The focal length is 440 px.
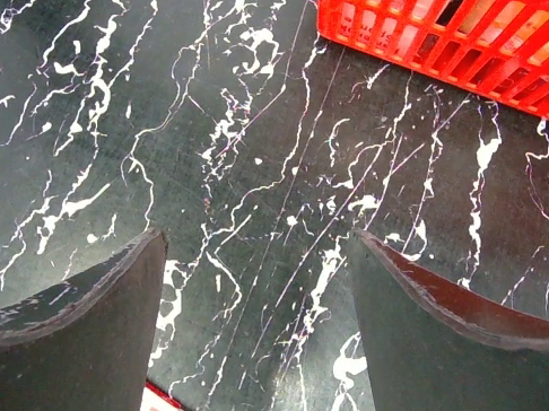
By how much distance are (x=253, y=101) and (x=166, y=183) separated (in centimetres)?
8.8

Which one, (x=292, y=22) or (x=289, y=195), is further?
(x=292, y=22)

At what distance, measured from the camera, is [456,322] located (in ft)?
0.247

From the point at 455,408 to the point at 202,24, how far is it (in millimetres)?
330

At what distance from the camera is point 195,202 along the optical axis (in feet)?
1.005

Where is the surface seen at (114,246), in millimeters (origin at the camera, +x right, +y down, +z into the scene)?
(-108, 28, 296)

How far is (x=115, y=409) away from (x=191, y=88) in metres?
0.264

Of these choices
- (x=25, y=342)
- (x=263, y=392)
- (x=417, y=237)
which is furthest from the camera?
(x=417, y=237)

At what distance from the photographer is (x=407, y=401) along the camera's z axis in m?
0.094

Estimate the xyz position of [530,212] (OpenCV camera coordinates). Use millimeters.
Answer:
(183, 5, 320)

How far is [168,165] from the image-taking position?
31.1 centimetres

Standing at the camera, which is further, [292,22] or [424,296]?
[292,22]

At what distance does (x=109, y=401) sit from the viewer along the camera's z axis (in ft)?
0.311

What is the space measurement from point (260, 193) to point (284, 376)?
12.1 cm

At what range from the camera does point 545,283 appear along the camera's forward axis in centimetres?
30.9

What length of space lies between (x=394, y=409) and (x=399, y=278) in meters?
0.030

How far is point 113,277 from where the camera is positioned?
0.101m

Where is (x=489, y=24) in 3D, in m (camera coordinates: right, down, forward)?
(0.123, -0.104, 0.251)

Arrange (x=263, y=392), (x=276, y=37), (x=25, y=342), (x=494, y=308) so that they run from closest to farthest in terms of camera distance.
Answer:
(x=25, y=342)
(x=494, y=308)
(x=263, y=392)
(x=276, y=37)

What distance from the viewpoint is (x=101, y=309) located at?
89 mm

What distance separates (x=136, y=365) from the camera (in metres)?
0.115

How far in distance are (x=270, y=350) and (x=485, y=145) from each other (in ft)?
0.706

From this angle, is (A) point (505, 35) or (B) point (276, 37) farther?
(B) point (276, 37)
